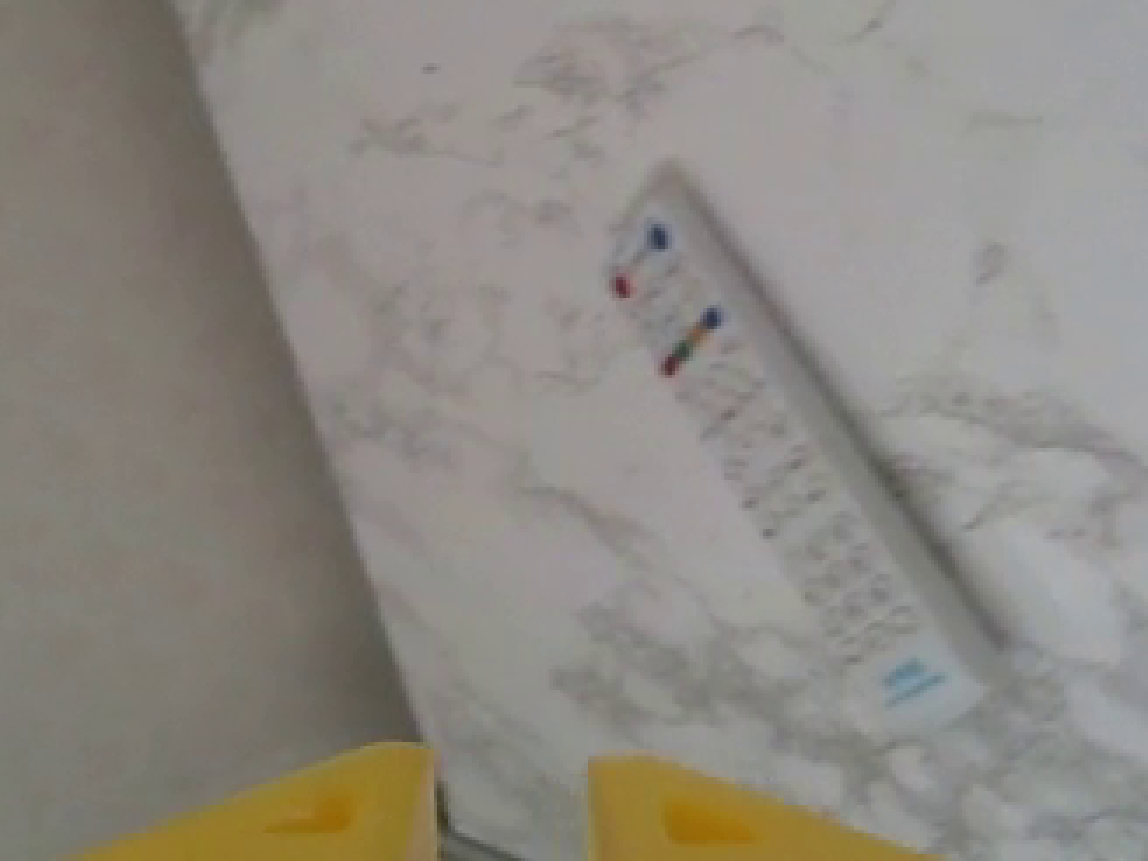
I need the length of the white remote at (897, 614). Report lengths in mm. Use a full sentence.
Lengthwise, the white remote at (897, 614) comes in at around 183 millimeters.
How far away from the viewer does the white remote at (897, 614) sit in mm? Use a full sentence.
Looking through the camera, the white remote at (897, 614) is about 403 millimeters away.
